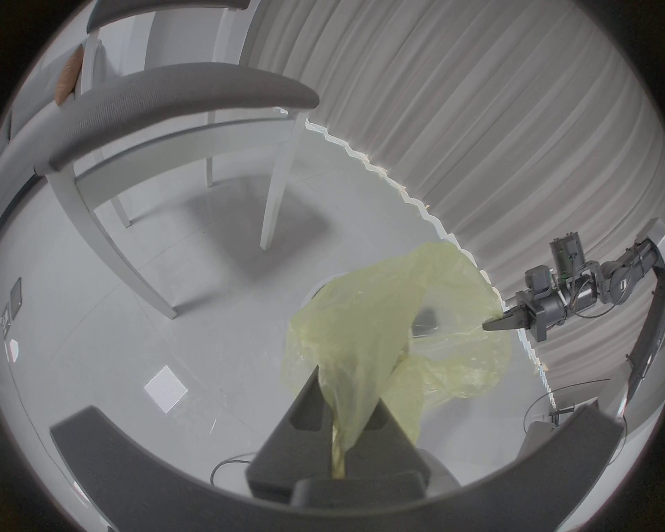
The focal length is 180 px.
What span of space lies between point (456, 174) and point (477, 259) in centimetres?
67.7

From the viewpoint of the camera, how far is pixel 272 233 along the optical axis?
0.500 m

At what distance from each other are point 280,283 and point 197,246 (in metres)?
0.279

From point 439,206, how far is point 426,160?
33.7 centimetres

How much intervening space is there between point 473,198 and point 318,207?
1048 millimetres

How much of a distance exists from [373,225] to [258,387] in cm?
78.8

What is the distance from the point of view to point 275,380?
1.252ft

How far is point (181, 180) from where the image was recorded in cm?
53.6

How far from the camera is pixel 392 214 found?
3.257 ft

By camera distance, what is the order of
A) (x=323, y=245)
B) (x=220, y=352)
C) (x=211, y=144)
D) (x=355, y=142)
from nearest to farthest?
1. (x=211, y=144)
2. (x=220, y=352)
3. (x=323, y=245)
4. (x=355, y=142)

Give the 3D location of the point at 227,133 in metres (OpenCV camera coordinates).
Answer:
(-0.135, -0.172, 0.176)

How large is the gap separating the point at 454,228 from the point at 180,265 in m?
1.551

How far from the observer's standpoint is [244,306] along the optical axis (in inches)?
17.45

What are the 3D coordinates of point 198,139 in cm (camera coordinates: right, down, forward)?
(-15.7, -14.9, 15.0)

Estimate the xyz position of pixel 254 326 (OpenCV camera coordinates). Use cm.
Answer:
(-20.4, 15.4, 42.9)

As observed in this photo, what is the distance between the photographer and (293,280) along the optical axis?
21.38 inches

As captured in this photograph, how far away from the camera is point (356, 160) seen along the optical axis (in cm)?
121.4

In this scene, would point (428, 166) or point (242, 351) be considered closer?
point (242, 351)

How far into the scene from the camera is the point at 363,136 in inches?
44.61

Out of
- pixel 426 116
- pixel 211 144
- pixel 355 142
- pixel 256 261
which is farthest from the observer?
pixel 355 142

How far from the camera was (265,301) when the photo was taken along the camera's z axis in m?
0.474

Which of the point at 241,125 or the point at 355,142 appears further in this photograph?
the point at 355,142

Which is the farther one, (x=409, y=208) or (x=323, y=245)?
(x=409, y=208)
